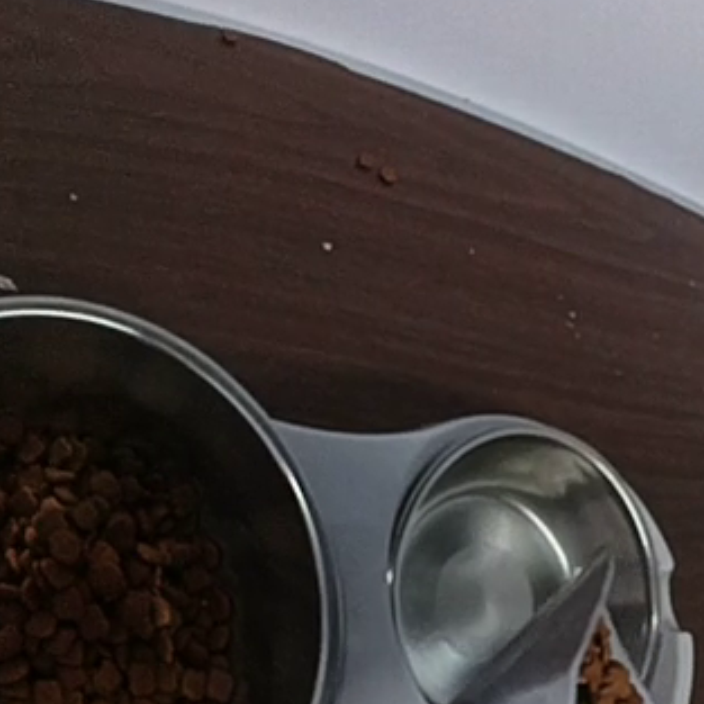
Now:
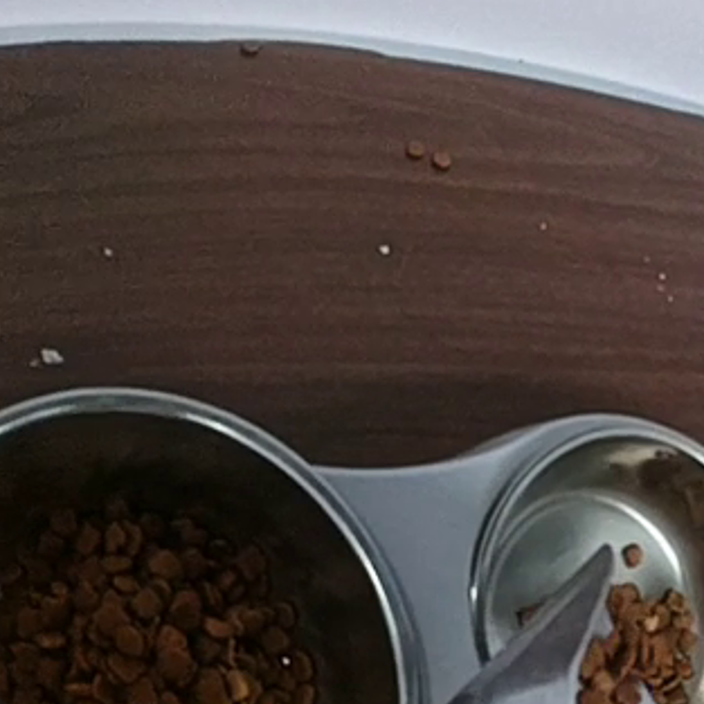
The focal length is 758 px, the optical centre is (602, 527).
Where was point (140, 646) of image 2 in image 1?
[75, 554]
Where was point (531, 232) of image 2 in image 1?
[460, 255]
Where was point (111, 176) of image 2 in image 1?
[85, 128]
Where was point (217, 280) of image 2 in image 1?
[171, 243]
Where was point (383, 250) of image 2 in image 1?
[326, 246]
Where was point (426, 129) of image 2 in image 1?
[377, 144]
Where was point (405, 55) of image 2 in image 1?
[366, 73]
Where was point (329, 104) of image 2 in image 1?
[293, 104]
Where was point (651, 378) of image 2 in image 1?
[553, 404]
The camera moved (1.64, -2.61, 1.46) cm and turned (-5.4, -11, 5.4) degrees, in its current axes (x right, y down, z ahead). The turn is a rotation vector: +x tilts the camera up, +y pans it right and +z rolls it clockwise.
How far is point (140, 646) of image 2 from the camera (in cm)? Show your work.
Match in image 1: (75, 554)
Lens distortion: too large to triangulate
Depth by eye ≈ 15.3 cm
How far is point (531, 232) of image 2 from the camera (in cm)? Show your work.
Match in image 1: (460, 255)
Lens distortion: too large to triangulate
Depth by eye ≈ 33.3 cm
